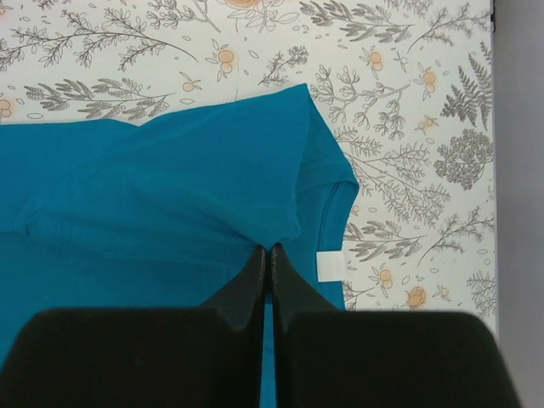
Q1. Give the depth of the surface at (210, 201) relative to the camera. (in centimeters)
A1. 22 cm.

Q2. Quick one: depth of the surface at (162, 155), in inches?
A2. 9 in.

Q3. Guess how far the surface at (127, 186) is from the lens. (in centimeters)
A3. 22 cm.

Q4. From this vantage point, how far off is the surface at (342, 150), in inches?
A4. 12 in.

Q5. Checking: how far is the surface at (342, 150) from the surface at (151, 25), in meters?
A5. 0.19 m.

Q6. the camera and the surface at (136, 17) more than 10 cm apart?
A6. Yes.

